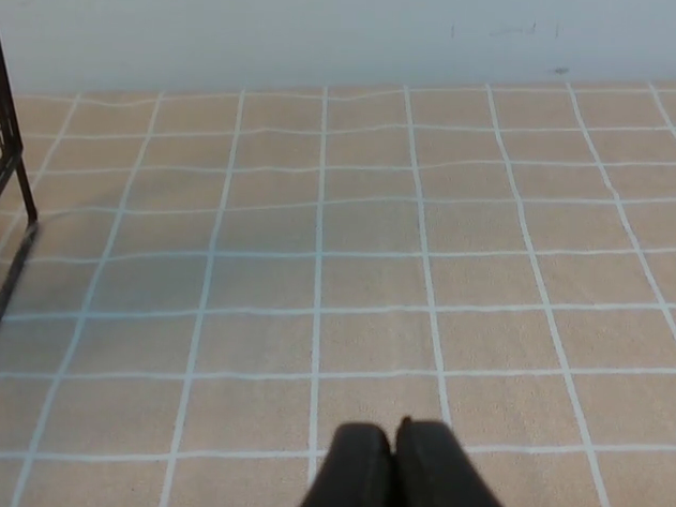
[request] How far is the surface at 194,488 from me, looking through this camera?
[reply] 34.0 centimeters
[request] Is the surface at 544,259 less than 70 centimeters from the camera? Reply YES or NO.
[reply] YES
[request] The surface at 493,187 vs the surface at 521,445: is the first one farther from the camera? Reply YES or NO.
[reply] YES
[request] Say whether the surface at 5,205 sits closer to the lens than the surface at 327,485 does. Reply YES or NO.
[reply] NO
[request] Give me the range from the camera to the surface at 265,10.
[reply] 59.5 centimeters
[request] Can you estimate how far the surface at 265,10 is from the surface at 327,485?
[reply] 52.8 centimeters
